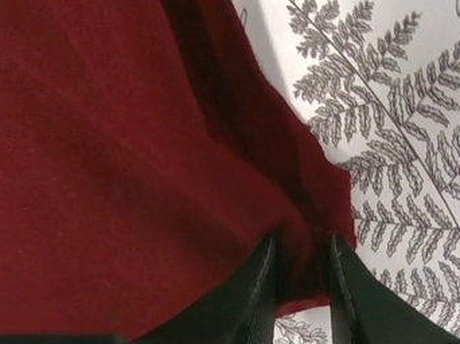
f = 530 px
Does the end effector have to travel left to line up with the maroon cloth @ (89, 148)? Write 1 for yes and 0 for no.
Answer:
1
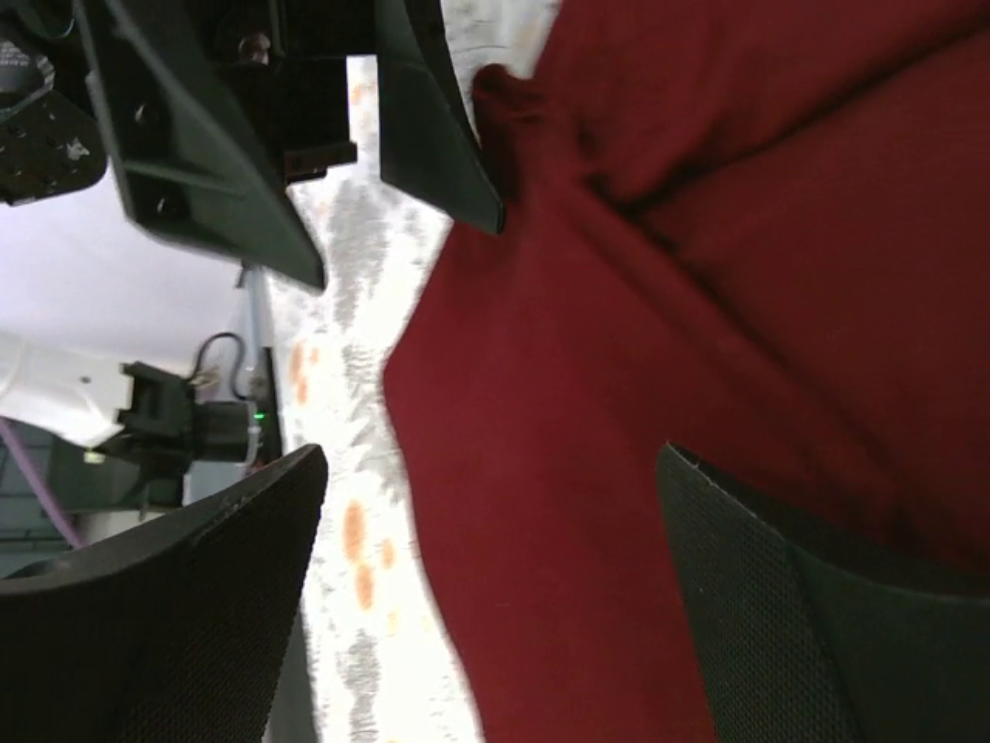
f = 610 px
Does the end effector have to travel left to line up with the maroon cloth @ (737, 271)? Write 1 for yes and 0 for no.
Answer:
0
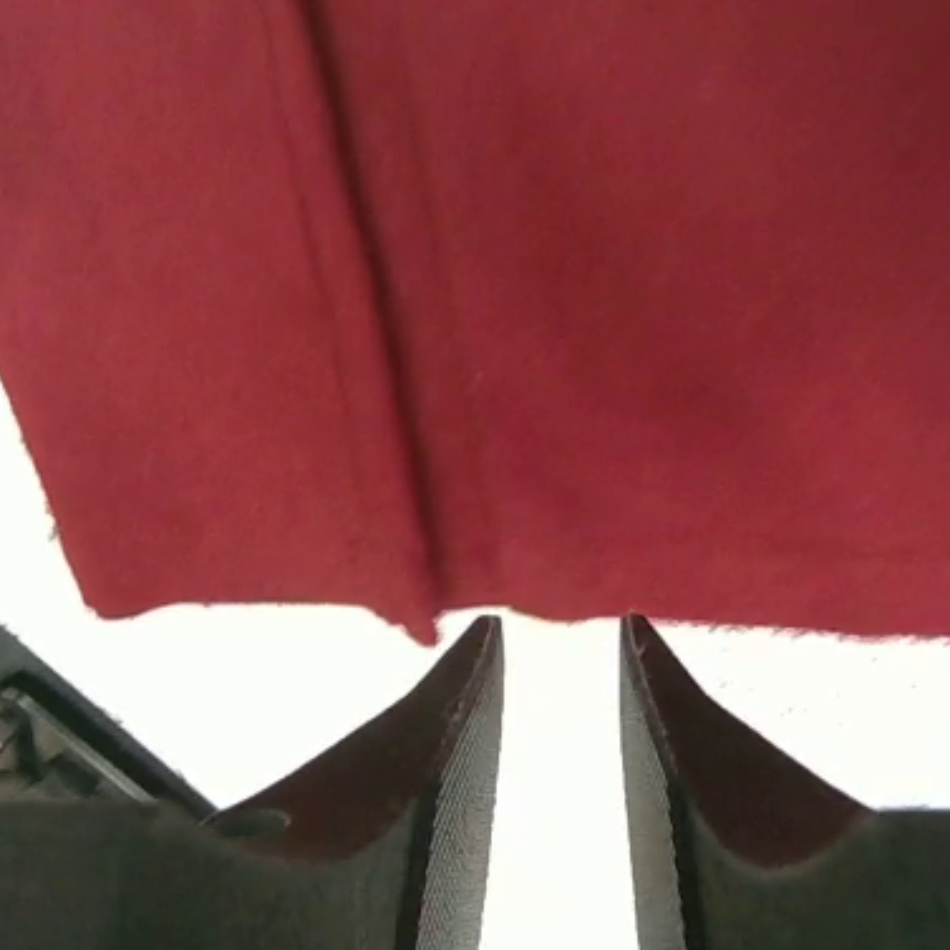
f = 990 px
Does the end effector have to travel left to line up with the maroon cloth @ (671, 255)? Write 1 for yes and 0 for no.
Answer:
0
